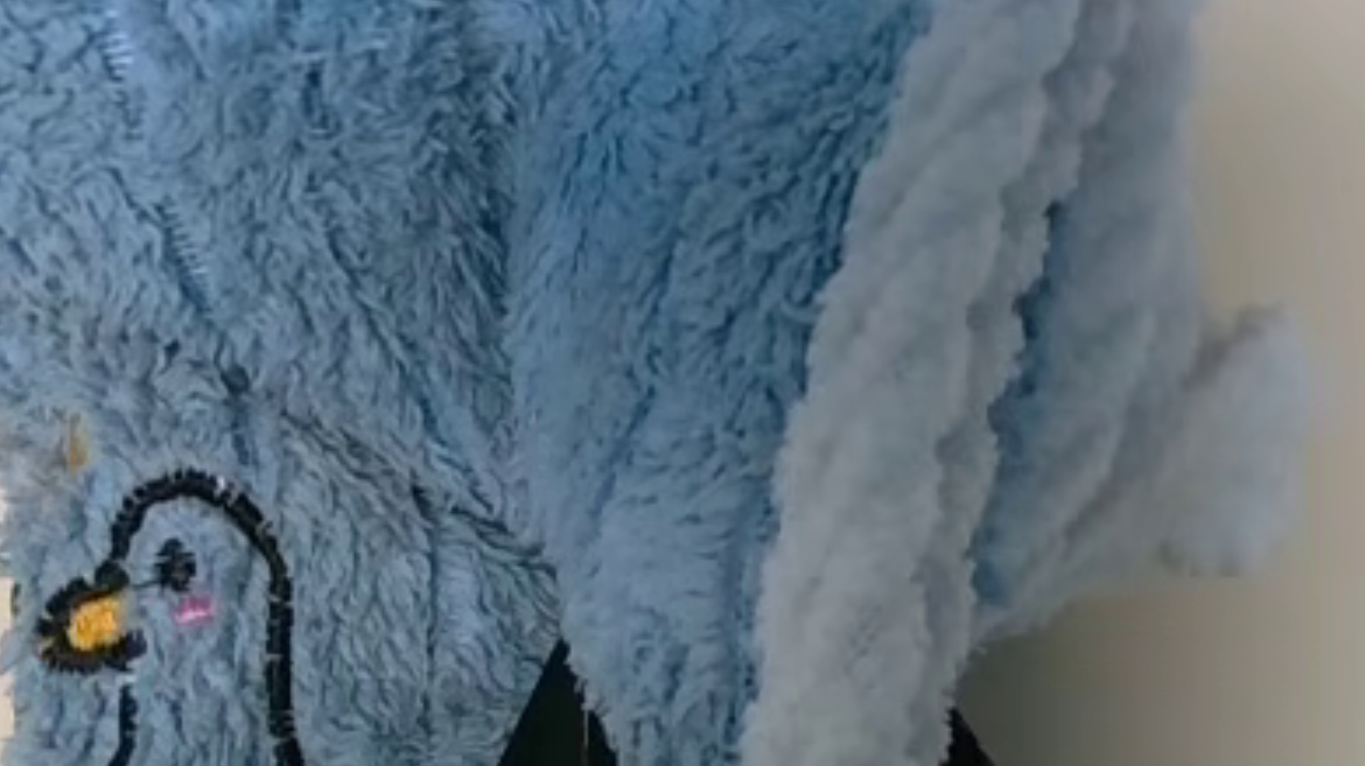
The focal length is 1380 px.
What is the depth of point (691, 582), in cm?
8.8
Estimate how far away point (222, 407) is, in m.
0.114
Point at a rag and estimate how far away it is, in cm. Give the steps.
Pixel: (425, 383)
Edges: (11, 585), (1299, 399)
Size in the image = √((1299 − 11)² + (585 − 399)²) = 1301 px
Physical size ≈ 10.4 cm
Distance = focal length × physical size / size in the image = 1380 × 10.4 / 1301 = 11.0 cm
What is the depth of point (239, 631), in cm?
11.2
